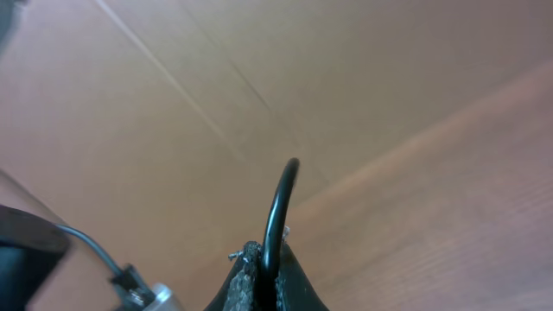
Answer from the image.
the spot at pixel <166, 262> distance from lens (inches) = 36.2
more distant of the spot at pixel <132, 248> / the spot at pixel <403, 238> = spot at pixel <132, 248>
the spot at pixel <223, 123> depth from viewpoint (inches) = 26.1
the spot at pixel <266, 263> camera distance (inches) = 3.0
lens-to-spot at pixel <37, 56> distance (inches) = 26.4
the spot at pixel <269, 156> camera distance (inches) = 26.8
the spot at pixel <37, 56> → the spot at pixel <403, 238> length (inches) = 34.6
